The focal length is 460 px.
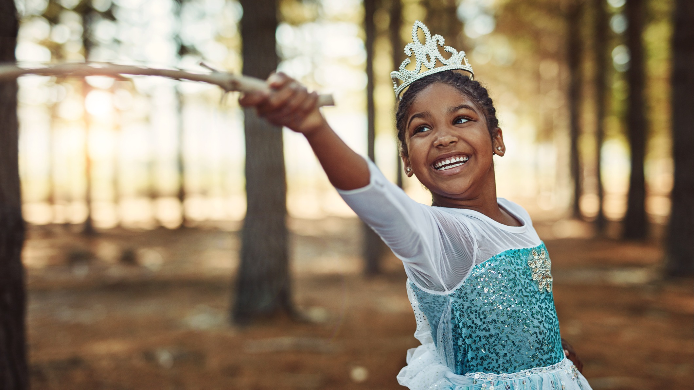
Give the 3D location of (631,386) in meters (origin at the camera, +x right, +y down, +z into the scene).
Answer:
(2.72, 1.83, 4.34)

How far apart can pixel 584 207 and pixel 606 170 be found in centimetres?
2857

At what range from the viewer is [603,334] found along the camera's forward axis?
5.83 m

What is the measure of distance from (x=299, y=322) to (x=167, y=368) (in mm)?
2036

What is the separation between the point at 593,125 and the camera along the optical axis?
2261 centimetres

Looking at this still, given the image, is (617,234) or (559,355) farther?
(617,234)

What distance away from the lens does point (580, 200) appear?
727 inches

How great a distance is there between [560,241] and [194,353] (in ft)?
39.5

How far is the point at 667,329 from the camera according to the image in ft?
19.4

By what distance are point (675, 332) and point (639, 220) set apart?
27.6 ft

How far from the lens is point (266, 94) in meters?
0.97

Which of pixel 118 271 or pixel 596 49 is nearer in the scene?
pixel 118 271

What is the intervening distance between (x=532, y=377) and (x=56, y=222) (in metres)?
24.9

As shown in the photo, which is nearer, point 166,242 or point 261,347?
point 261,347

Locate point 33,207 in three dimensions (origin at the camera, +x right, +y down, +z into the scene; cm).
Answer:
(-2014, 78, 2925)

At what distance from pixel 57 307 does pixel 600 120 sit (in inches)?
658

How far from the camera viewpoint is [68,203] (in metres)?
29.9

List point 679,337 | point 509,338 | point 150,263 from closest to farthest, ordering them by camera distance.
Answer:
point 509,338
point 679,337
point 150,263

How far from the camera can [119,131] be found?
18.3 m

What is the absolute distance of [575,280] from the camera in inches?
351

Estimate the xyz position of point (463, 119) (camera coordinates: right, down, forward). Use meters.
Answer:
(0.40, -0.26, 1.57)

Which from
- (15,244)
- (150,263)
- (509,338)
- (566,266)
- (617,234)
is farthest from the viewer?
(617,234)

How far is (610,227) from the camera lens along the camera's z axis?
53.6ft
